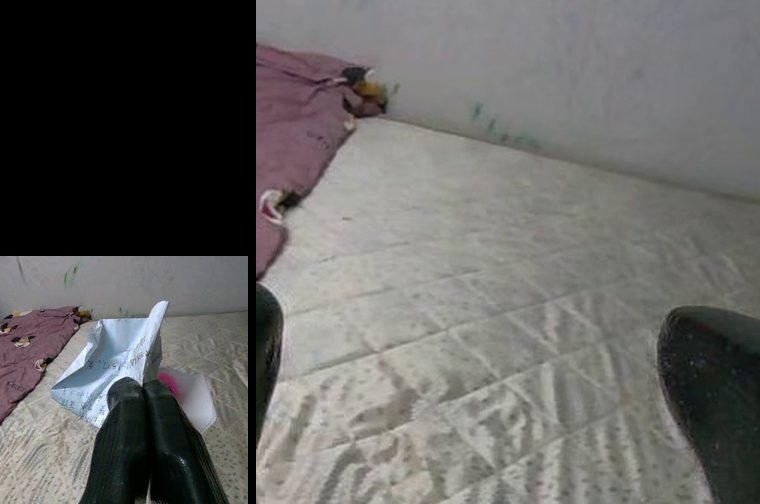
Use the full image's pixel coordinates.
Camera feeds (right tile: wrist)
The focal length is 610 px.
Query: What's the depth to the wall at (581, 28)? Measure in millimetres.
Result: 1232 mm
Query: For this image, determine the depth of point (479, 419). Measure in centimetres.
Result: 58.6 cm
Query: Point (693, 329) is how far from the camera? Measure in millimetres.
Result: 95 mm
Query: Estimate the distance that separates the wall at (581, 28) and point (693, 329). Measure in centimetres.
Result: 122.7 cm
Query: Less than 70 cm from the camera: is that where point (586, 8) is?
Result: no
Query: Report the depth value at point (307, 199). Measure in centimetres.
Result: 88.8 cm
